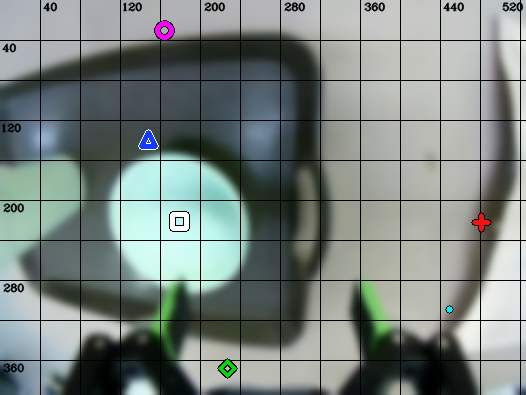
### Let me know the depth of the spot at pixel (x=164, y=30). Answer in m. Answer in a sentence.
It's 0.217 m away.

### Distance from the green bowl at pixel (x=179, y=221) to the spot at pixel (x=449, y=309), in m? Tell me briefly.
Estimated: 0.297 m.

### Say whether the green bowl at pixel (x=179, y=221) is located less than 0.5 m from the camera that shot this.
Yep

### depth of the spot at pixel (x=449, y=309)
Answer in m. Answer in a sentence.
The depth is 0.273 m.

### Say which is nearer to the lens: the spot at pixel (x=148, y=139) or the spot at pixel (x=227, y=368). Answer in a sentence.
Pretty sure it's the spot at pixel (x=148, y=139).

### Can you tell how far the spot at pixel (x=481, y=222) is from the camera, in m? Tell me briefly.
Roughly 0.235 m from the viewpoint.

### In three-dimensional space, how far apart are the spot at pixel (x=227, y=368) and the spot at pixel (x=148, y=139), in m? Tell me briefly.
Around 0.299 m, point to point.

